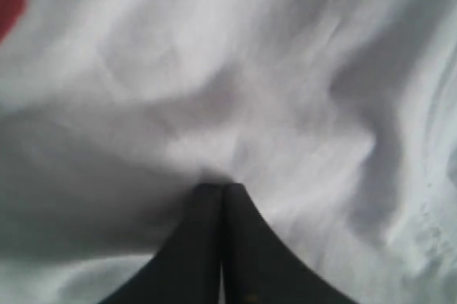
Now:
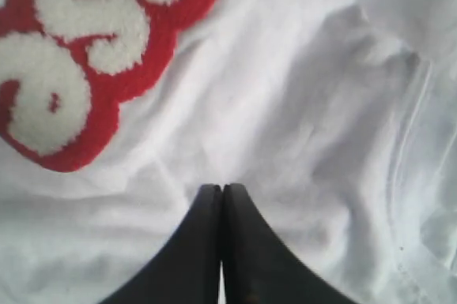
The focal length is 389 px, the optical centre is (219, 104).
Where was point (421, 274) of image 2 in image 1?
[444, 213]
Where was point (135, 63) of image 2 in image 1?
out of view
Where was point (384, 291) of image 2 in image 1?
[402, 236]
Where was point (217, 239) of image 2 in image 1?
on the gripper
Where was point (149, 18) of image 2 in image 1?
out of view
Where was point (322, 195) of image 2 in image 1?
[341, 118]
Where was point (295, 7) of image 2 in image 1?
out of view
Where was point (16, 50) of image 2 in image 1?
out of view
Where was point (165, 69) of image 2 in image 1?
out of view
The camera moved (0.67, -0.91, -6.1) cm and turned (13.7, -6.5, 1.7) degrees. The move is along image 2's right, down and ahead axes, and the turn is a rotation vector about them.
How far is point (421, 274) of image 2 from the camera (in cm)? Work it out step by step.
Same point in image 1: (444, 213)
Lens distortion: small
With the camera's turn undone = (444, 213) rotated by (-13.7, 6.5, -1.7) degrees = (542, 328)
Shift in x = 542 - 421 = 121 px
Pixels from centre = 542 - 219 = 323 px
Depth = (focal length * move right - pixels from centre * move ahead) / shift = (389 * 0.67 - 323 * (-6.1)) / 121 = (260.63 - (-1970.3)) / 121 = 2230.93 / 121 = 18.4 cm
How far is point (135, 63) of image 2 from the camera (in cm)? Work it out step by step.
Same point in image 1: out of view, so can't triangulate
Depth: about 15.7 cm
